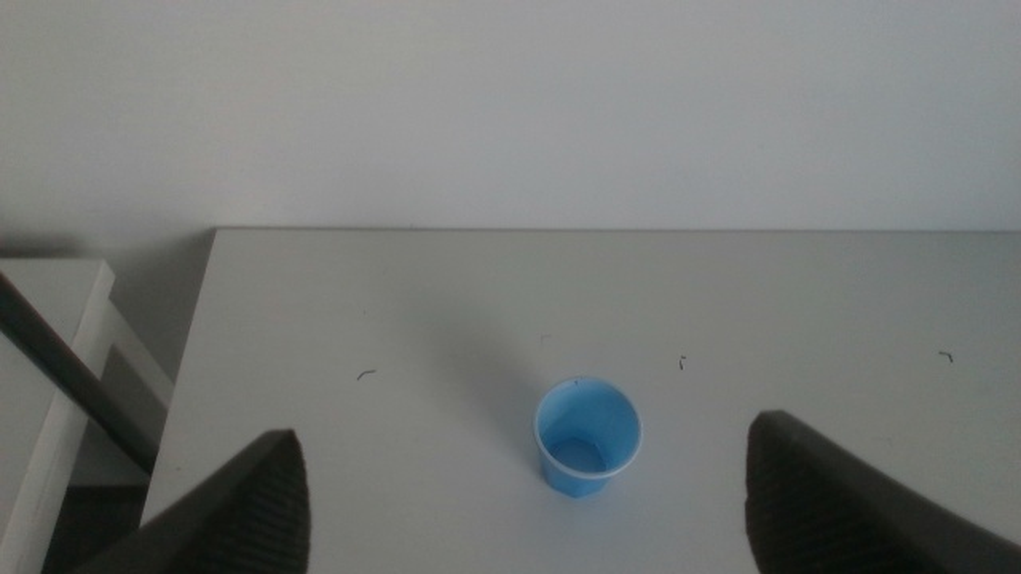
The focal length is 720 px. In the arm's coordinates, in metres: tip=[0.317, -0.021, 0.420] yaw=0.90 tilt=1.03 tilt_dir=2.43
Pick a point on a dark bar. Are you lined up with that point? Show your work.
Dark bar: at (26, 329)
Spot straight below the gripper: below the picture
Gap right in the picture ≈ -0.252 m
Gap up in the picture ≈ 0.176 m
Picture right, in the arm's axes = (cos(yaw), sin(yaw)) = (cos(0.90), sin(0.90)) = (0.622, 0.783)
Picture up, in the arm's axes = (-sin(yaw), cos(yaw)) = (-0.783, 0.622)
Move = gap right · picture right + gap up · picture up = -0.252 · (0.622, 0.783) + 0.176 · (-0.783, 0.622) = (-0.295, -0.088) m
New position = tip + move = (0.317, -0.021) + (-0.295, -0.088) = (0.022, -0.109) m
Distance to move = √((-0.295)² + (-0.088)²) = 0.308 m
Lined up (within 0.02 m)? 0.308 ≥ 0.02, so no
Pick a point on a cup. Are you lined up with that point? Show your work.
Cup: at (586, 429)
Spot straight below the gripper: below the picture
Gap right in the picture ≈ 0.067 m
Gap up in the picture ≈ 0.183 m
Picture right, in the arm's axes = (cos(yaw), sin(yaw)) = (cos(0.90), sin(0.90)) = (0.622, 0.783)
Picture up, in the arm's axes = (-sin(yaw), cos(yaw)) = (-0.783, 0.622)
Move = gap right · picture right + gap up · picture up = 0.067 · (0.622, 0.783) + 0.183 · (-0.783, 0.622) = (-0.102, 0.166) m
New position = tip + move = (0.317, -0.021) + (-0.102, 0.166) = (0.215, 0.145) m
Distance to move = √((-0.102)² + 0.166²) = 0.195 m
Lined up (within 0.02 m)? 0.195 ≥ 0.02, so no
